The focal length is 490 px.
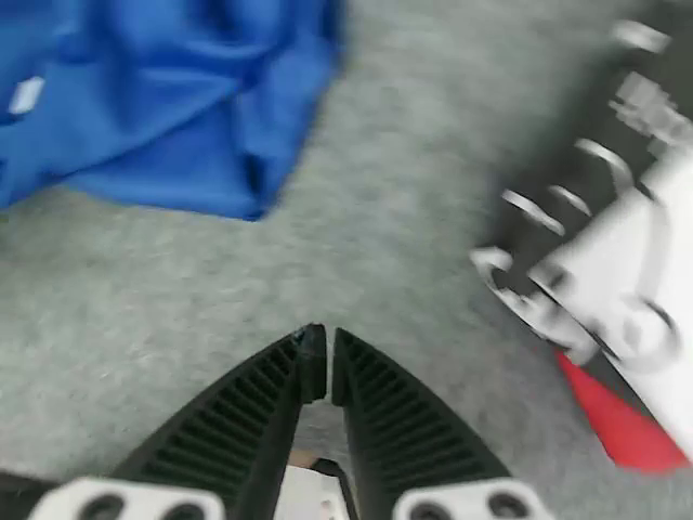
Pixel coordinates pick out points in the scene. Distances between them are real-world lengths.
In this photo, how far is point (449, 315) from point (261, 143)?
0.13m

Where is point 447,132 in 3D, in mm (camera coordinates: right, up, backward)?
(49, 58, -229)

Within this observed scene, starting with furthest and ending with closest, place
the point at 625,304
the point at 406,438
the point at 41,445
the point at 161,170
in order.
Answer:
the point at 41,445 > the point at 161,170 > the point at 625,304 > the point at 406,438

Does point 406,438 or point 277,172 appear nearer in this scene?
point 406,438

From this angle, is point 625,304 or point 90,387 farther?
point 90,387

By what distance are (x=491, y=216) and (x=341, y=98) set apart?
0.09 meters

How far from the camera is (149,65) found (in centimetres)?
21.8

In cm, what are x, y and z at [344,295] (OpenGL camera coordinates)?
(0.1, -2.0, -24.7)

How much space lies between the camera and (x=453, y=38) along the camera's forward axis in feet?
0.72

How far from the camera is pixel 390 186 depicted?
23.4cm

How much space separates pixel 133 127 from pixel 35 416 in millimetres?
165

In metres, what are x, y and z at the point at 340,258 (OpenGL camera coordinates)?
(-0.001, -0.001, -0.243)

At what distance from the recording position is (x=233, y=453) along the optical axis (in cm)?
8.7

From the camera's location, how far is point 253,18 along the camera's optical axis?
0.21 metres

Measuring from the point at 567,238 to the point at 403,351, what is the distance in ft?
0.32

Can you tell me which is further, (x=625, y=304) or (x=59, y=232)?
(x=59, y=232)

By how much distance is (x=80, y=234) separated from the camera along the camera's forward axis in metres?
0.24

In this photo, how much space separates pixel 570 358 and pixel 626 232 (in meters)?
0.06

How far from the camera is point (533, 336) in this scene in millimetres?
253

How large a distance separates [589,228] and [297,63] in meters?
0.14

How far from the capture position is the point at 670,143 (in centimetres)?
19.8

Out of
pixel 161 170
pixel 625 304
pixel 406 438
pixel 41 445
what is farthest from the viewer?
pixel 41 445

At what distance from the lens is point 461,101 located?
225mm
